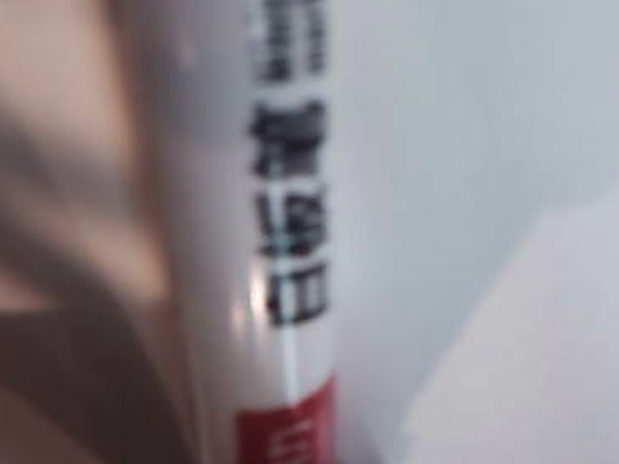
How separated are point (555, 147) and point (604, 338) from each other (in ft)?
0.089

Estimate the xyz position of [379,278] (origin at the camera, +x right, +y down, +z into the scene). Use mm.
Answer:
(8, 5, 83)

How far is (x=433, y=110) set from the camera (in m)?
0.070

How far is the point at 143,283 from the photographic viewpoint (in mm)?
82

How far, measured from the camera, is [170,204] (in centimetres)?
7.3

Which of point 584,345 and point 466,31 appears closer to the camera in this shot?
point 466,31

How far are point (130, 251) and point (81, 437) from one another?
0.031 metres

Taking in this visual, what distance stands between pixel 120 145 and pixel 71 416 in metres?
0.039

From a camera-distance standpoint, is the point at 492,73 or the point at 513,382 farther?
the point at 513,382

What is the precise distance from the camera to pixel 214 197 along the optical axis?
70 mm

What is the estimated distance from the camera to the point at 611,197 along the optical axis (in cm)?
7.5

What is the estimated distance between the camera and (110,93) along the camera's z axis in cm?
6.9

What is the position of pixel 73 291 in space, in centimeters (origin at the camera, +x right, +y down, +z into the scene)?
(-2.5, 0.6, 8.3)

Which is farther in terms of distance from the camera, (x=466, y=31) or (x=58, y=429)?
(x=58, y=429)

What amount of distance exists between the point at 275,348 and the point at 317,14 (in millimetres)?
33

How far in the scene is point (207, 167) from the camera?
0.069 meters

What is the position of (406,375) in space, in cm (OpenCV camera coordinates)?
(1.2, 1.7, 9.1)

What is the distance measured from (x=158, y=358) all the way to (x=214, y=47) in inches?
1.55

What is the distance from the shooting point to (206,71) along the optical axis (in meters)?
0.064

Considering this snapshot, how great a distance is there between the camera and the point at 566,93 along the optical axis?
0.069 metres

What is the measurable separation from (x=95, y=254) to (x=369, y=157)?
30 millimetres
